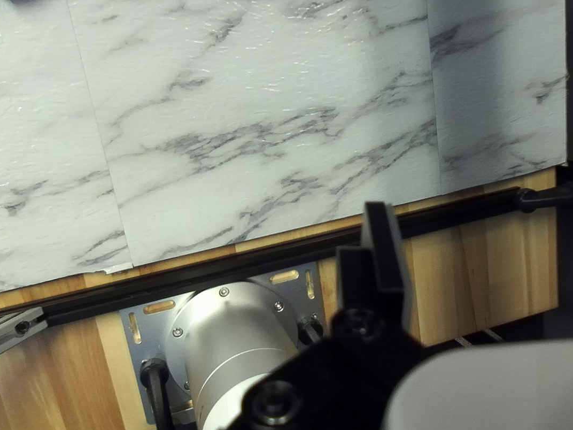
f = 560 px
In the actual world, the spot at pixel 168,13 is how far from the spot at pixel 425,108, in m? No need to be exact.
0.25 m
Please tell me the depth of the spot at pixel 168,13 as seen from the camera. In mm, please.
458 mm
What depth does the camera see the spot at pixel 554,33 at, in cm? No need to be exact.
55 cm
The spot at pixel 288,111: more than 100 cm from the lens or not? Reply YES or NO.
NO
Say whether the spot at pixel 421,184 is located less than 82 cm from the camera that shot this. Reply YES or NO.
YES
